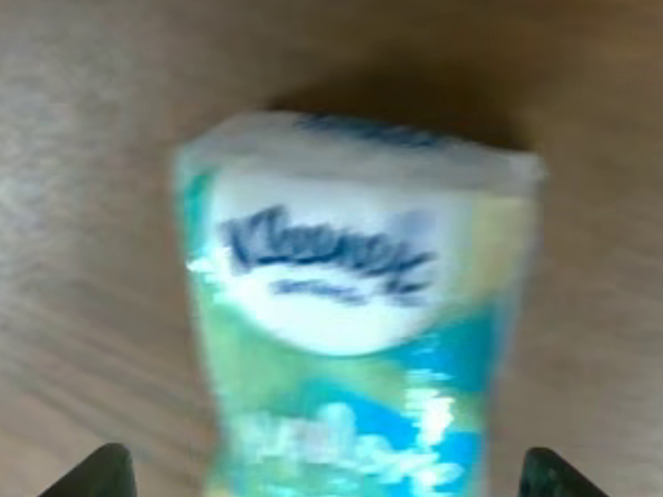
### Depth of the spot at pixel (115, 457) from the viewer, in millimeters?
The spot at pixel (115, 457) appears at a camera distance of 89 millimeters.

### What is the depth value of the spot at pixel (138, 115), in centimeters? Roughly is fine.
Along the camera's viewing axis, the spot at pixel (138, 115) is 14 centimeters out.

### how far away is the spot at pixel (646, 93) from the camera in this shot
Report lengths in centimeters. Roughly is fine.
Looking through the camera, the spot at pixel (646, 93) is about 11 centimeters away.

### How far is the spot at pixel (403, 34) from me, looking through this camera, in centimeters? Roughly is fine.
Measured from the camera, the spot at pixel (403, 34) is 12 centimeters away.

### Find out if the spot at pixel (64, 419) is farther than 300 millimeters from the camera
no

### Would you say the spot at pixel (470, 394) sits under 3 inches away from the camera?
no

